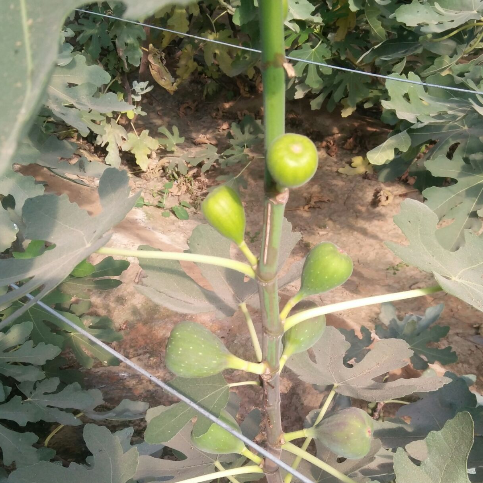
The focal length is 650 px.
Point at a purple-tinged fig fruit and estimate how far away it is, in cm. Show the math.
Pixel: (346, 433)
Edge pixels: (312, 431), (372, 434)
Apparent span = sqrt((372 - 312)**2 + (434 - 431)**2) = 60 px
Actual span ~ 4.3 cm
Depth = focal length * actual span / apparent span = 650 * 4.3 / 60 = 46.6 cm
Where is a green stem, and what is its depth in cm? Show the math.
Pixel: (181, 257)
Edge pixels: (97, 250), (255, 272)
Apparent span = sqrt((255 - 97)**2 + (272 - 250)**2) = 160 px
Actual span ~ 9.9 cm
Depth = focal length * actual span / apparent span = 650 * 9.9 / 160 = 40.2 cm
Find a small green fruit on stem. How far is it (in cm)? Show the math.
Pixel: (201, 353)
Edge pixels: (167, 343), (264, 371)
Apparent span = sqrt((264 - 167)**2 + (371 - 343)**2) = 101 px
Actual span ~ 6.5 cm
Depth = focal length * actual span / apparent span = 650 * 6.5 / 101 = 41.8 cm
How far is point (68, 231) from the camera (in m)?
0.43
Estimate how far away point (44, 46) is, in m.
0.22
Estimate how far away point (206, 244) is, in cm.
51.3
